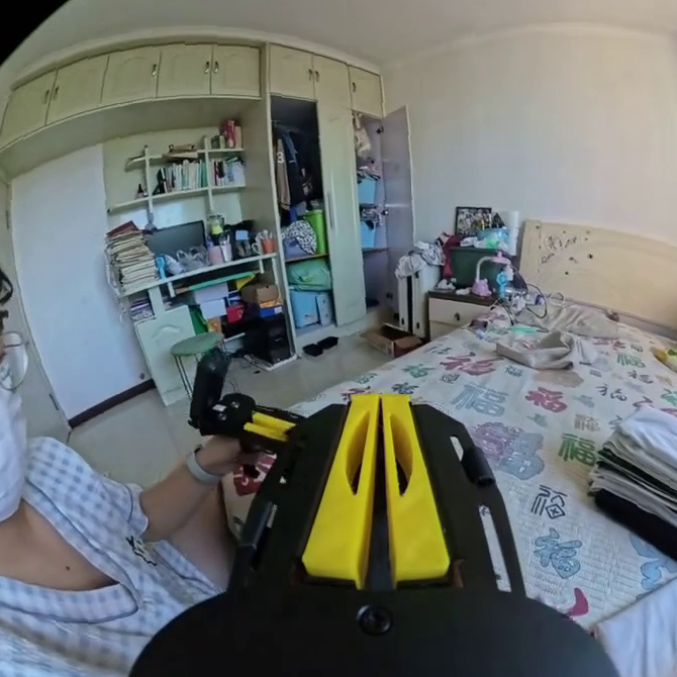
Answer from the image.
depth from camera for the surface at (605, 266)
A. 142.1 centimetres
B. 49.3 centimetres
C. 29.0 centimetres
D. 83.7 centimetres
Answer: A. 142.1 centimetres
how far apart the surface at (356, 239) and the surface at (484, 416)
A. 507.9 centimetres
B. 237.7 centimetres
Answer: B. 237.7 centimetres
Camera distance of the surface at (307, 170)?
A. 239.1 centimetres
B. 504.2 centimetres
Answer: A. 239.1 centimetres
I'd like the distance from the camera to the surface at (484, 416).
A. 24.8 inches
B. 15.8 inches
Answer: A. 24.8 inches
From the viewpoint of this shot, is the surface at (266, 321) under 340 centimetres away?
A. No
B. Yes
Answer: B. Yes
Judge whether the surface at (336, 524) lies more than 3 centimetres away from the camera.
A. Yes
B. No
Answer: A. Yes
